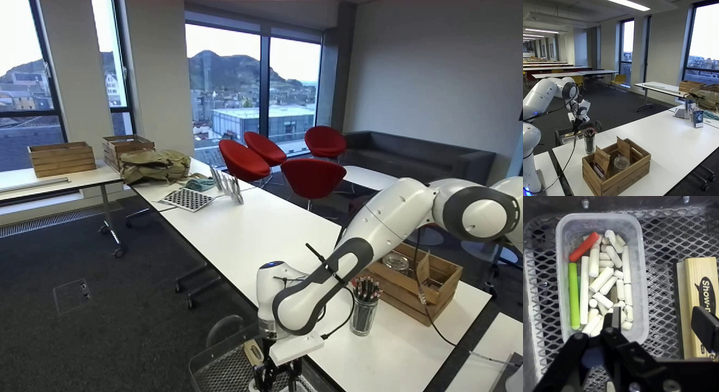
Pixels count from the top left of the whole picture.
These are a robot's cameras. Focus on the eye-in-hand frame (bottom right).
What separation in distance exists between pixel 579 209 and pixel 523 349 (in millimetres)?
170

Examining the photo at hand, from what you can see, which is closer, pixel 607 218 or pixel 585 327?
pixel 607 218

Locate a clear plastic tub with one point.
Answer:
(642,277)

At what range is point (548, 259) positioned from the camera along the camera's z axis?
22.9cm

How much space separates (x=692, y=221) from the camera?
0.258 meters

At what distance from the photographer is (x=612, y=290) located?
0.230 meters

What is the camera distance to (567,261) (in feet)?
0.684

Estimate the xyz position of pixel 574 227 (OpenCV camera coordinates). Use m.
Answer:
(-0.049, -0.070, 0.197)

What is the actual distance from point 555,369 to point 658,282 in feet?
0.628

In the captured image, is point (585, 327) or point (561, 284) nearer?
point (561, 284)

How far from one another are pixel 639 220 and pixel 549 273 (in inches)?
5.33

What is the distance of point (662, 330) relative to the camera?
25.3 cm

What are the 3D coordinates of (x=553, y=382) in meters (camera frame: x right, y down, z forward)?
(-0.029, 0.038, 0.079)

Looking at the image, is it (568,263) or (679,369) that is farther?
(568,263)

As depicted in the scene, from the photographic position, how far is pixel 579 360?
0.095 m

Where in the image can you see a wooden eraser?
(702, 269)

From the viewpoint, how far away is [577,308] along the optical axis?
21.1 cm

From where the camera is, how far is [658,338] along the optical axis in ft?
0.817

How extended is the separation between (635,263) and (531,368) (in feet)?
0.556
